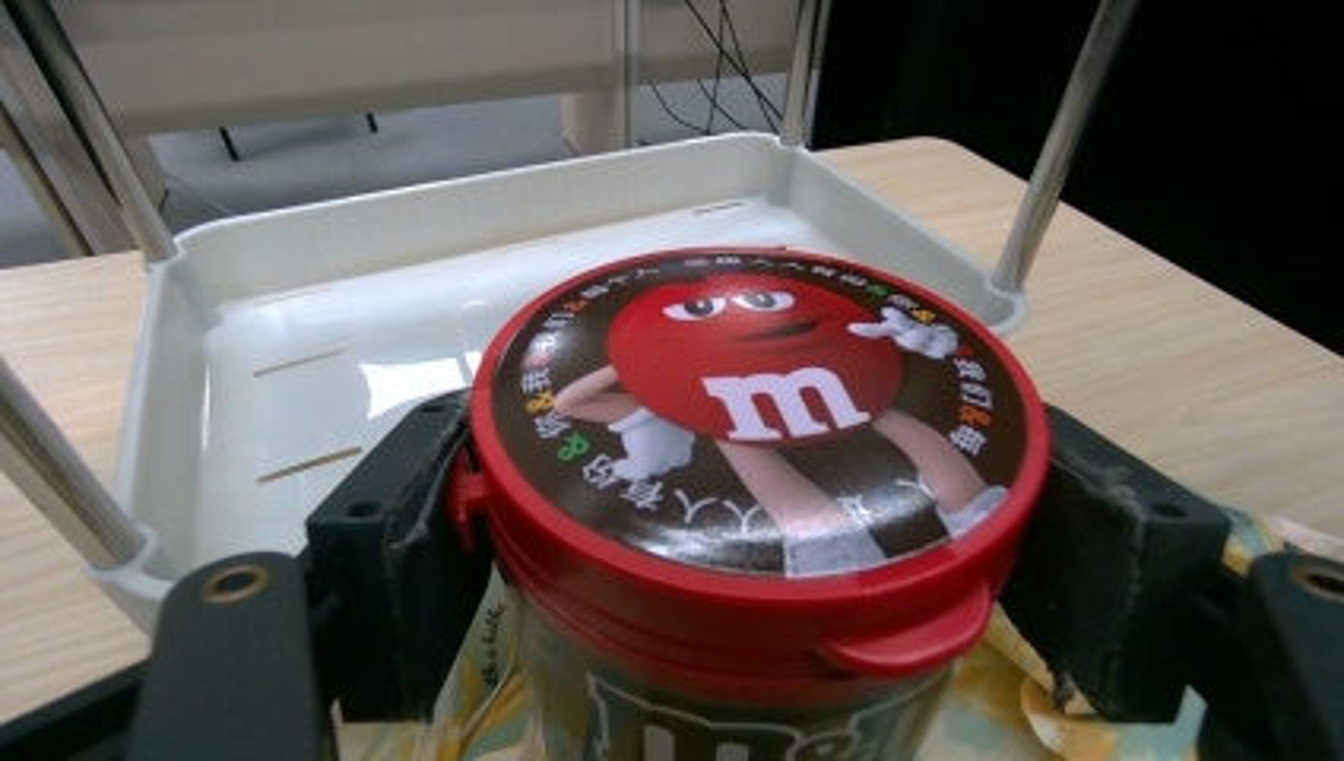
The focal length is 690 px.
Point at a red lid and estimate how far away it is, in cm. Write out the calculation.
Position in the image: (759, 423)
Edge pixels: (483, 462), (1044, 462)
Size in the image = 1044 - 483 = 561 px
Actual size ~ 5.8 cm
Depth = focal length * actual size / size in the image = 690 * 5.8 / 561 = 7.1 cm
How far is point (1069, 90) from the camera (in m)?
0.23
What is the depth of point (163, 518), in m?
0.20
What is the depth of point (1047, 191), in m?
0.25
